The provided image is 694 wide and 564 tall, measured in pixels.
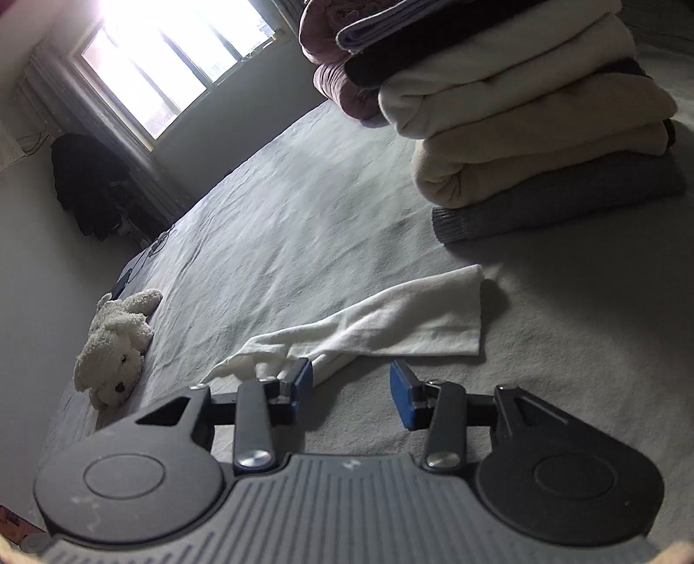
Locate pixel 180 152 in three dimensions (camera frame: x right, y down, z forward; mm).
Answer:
(-1279, -1032, 2056)

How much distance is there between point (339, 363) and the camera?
0.211 meters

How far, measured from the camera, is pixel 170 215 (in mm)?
2217

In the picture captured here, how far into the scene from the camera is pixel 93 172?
1.692 metres

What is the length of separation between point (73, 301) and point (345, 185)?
7.182 feet

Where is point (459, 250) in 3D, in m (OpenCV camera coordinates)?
(0.078, -0.027, 0.218)

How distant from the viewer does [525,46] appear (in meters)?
0.114

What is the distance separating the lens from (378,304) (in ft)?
0.713

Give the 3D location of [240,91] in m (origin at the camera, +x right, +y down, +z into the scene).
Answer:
(-0.757, -1.371, 1.858)

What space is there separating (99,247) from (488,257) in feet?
8.728

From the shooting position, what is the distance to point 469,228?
208 mm

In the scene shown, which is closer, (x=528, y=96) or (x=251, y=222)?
(x=528, y=96)

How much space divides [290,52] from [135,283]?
5.708 ft

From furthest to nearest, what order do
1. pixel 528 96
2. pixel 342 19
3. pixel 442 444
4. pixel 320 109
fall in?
1. pixel 320 109
2. pixel 342 19
3. pixel 528 96
4. pixel 442 444

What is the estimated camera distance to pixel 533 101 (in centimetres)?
14.0

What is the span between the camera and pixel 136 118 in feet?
6.248

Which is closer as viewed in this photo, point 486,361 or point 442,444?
point 442,444

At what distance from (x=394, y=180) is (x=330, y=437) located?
26.6cm

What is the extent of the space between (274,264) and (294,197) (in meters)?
0.174

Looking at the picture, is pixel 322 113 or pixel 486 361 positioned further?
pixel 322 113

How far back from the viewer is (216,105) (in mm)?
1896

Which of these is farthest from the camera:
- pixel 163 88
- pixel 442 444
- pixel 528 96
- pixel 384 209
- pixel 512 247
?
pixel 163 88

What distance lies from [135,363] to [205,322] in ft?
0.612
